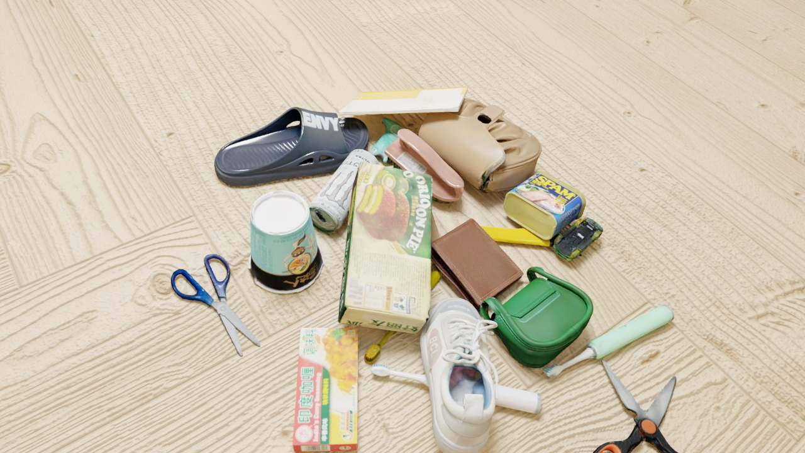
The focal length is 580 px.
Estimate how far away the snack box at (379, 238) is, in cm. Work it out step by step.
Edges: (399, 168), (383, 329)
True size across the view: about 22.9 cm
Apparent size = sqrt((399 - 383)^2 + (329 - 168)^2) = 162 px
Depth = focal length * true size / apparent size = 580 * 22.9 / 162 = 82.0 cm
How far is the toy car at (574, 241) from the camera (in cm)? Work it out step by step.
Edges: (558, 256), (594, 221)
True size across the view: about 7.9 cm
Apparent size = sqrt((594 - 558)^2 + (256 - 221)^2) = 50 px
Depth = focal length * true size / apparent size = 580 * 7.9 / 50 = 91.6 cm
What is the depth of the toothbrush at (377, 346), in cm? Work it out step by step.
Edges: (439, 271), (365, 362)
True size across the view: about 16.5 cm
Apparent size = sqrt((439 - 365)^2 + (362 - 271)^2) = 117 px
Depth = focal length * true size / apparent size = 580 * 16.5 / 117 = 81.8 cm
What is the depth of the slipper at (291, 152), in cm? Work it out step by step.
Edges: (215, 156), (368, 132)
True size across the view: about 25.7 cm
Apparent size = sqrt((368 - 215)^2 + (156 - 132)^2) = 155 px
Depth = focal length * true size / apparent size = 580 * 25.7 / 155 = 96.2 cm
